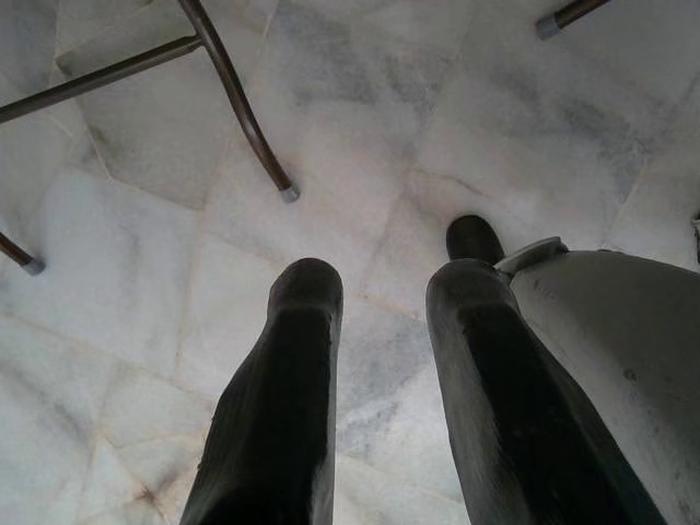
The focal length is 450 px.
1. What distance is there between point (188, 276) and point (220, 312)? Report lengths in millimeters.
71 millimeters.
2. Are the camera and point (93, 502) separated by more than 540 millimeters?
Yes.
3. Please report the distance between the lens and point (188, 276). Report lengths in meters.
0.665 meters.
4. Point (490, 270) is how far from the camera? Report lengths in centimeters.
9.0 centimeters.
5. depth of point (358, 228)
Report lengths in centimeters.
61.7 centimeters.
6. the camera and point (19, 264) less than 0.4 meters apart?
No.
